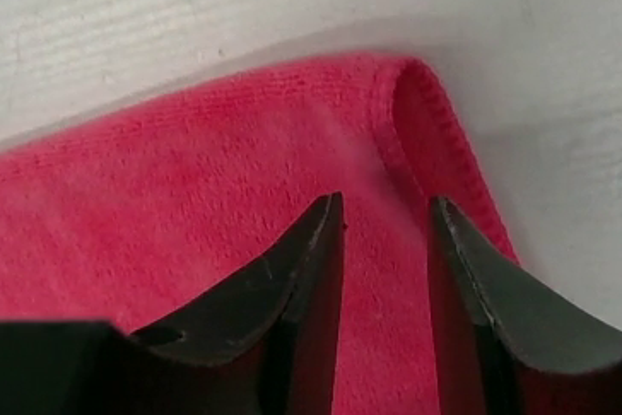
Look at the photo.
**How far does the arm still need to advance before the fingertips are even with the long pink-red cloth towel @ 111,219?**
~1.8 cm

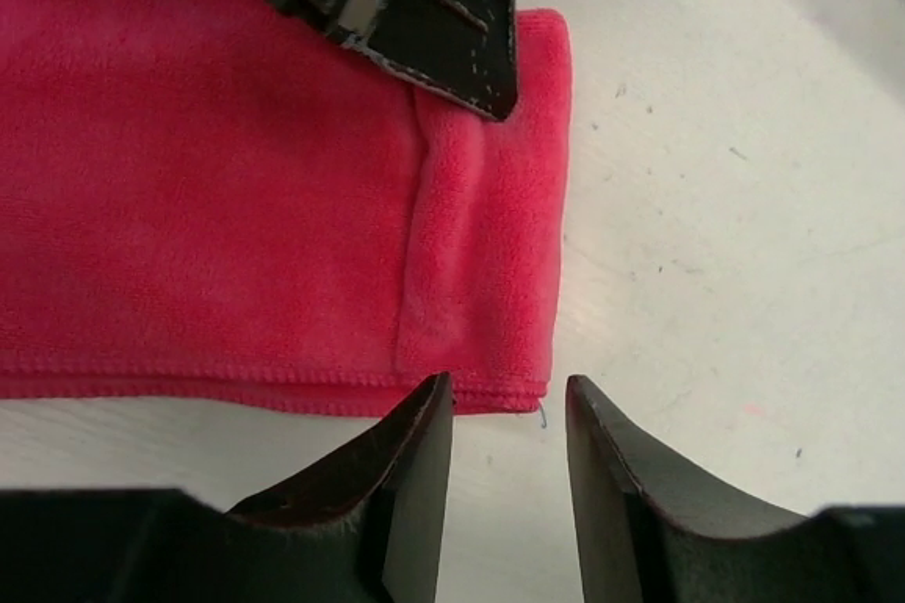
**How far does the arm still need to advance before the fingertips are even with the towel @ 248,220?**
~7.2 cm

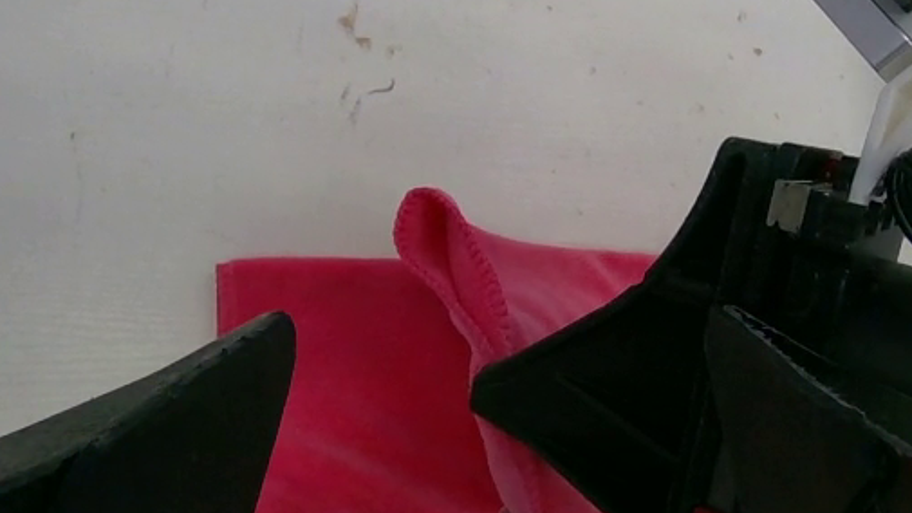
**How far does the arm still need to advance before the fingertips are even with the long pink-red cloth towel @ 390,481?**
~3.6 cm

